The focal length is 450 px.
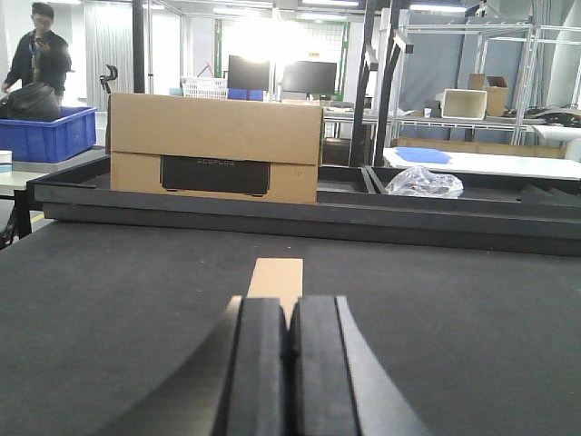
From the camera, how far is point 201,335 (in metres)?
0.628

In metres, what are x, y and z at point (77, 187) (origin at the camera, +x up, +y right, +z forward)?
(0.027, -0.465, 1.016)

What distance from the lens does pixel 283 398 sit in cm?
7.9

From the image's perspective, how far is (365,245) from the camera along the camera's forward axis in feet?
3.282

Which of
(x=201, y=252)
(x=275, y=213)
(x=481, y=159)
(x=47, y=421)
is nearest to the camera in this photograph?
(x=47, y=421)

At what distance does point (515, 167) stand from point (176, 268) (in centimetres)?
210.4

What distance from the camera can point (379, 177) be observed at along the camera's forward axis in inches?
77.98

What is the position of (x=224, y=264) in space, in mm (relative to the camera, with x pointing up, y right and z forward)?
(-126, -112, 859)

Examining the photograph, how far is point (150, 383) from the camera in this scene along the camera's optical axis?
52.8cm

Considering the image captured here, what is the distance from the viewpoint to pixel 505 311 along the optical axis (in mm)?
747

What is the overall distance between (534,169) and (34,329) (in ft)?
7.956

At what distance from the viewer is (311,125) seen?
3.254ft

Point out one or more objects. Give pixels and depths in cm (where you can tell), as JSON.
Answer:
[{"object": "dark panel", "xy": [215, 176], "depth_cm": 103.6}, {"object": "blue bin", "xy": [50, 132], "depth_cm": 166.4}, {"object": "person", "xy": [37, 46]}]

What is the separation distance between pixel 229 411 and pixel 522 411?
1.866 feet

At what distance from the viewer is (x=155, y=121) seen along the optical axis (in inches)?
39.56

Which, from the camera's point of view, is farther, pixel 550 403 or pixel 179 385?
pixel 550 403

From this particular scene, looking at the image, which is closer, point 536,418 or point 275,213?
point 536,418

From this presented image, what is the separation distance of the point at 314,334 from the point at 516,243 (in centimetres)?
104.7
